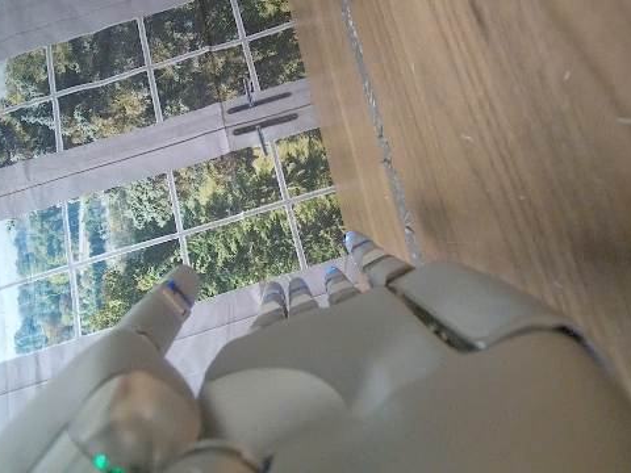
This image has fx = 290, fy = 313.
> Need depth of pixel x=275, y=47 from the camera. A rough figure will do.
59 cm
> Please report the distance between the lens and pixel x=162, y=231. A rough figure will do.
51 cm
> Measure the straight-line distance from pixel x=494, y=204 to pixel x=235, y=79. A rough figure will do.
56 cm
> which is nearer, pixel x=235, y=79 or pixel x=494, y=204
Pixel x=494, y=204
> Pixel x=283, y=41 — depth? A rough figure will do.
59 cm
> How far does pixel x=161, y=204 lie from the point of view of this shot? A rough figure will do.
52 cm
